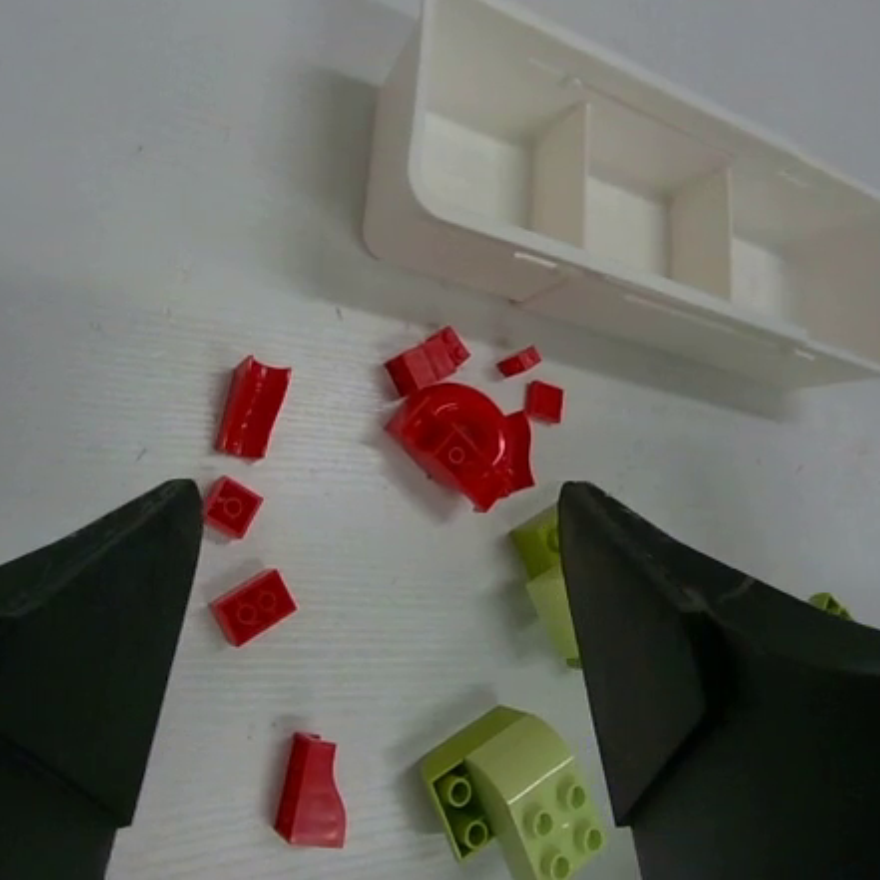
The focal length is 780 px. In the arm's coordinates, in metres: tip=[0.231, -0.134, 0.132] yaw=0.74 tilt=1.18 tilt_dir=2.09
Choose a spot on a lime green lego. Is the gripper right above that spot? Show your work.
Lime green lego: at (527, 779)
Going straight down, the gripper lands at: (228, 540)
Error right in the picture ≈ 0.101 m
Error up in the picture ≈ -0.080 m
Picture right, in the arm's axes = (cos(yaw), sin(yaw)) = (cos(0.74), sin(0.74)) = (0.738, 0.674)
Picture up, in the arm's axes = (-sin(yaw), cos(yaw)) = (-0.674, 0.738)
Move = error right × picture right + error up × picture up = 0.101 × (0.738, 0.674) + (-0.080) × (-0.674, 0.738) = (0.128, 0.009) m
Goal = tip + move = (0.231, -0.134) + (0.128, 0.009) = (0.359, -0.125) m
Distance to move = √(0.128² + 0.009²) = 0.128 m
Lined up (within 0.02 m)? 0.128 ≥ 0.02, so no
